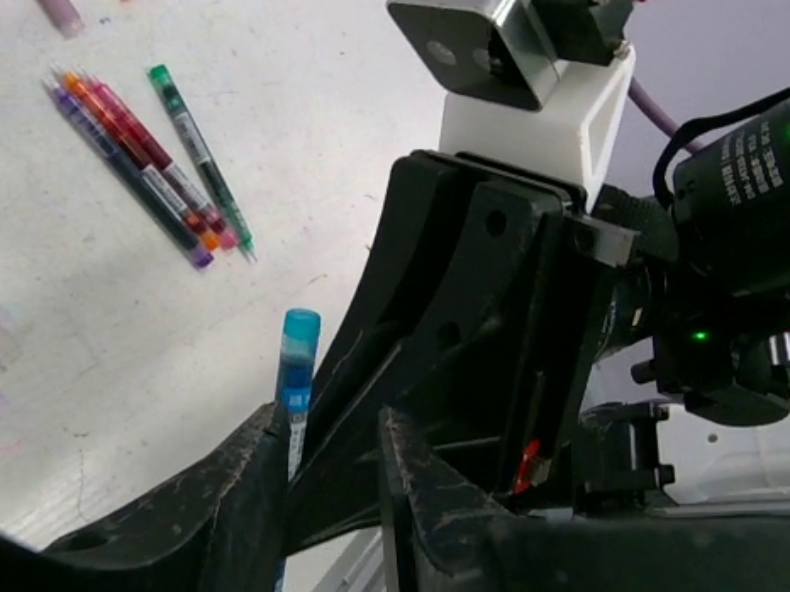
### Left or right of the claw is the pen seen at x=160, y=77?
Left

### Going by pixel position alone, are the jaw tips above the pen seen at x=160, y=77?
No

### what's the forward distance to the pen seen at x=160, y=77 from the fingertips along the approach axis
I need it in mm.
Approx. 274 millimeters

